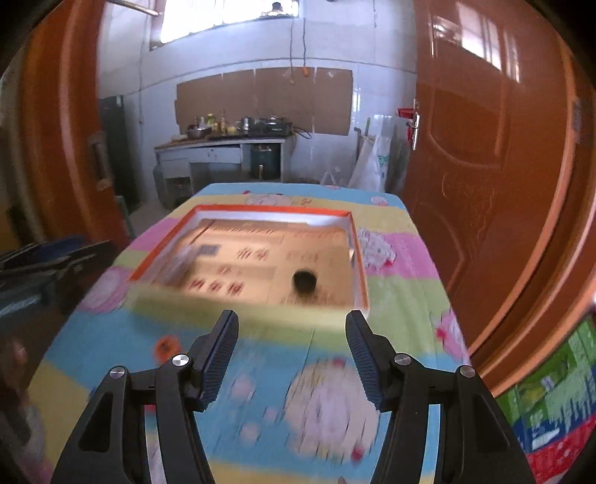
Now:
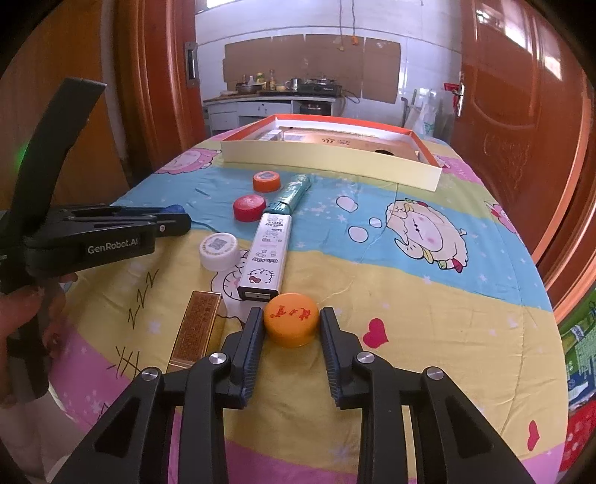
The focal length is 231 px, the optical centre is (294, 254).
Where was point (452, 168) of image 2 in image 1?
[398, 257]
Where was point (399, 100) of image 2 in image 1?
[352, 131]
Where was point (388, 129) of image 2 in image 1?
[322, 212]
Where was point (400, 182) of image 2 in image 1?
[317, 327]
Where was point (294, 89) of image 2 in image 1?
[245, 131]
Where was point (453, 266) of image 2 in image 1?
[350, 458]
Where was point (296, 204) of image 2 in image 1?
hidden
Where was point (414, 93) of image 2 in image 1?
[367, 122]
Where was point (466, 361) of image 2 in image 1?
out of view
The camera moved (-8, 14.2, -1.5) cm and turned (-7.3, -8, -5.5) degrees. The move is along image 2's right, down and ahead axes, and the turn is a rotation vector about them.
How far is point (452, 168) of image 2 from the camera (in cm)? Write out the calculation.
Match in image 1: (398, 257)
Lens distortion: too large to triangulate
Estimated depth ≈ 32.8 cm
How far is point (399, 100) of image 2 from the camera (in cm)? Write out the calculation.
Match in image 1: (352, 131)
Lens distortion: too large to triangulate
Estimated depth ≈ 159.9 cm
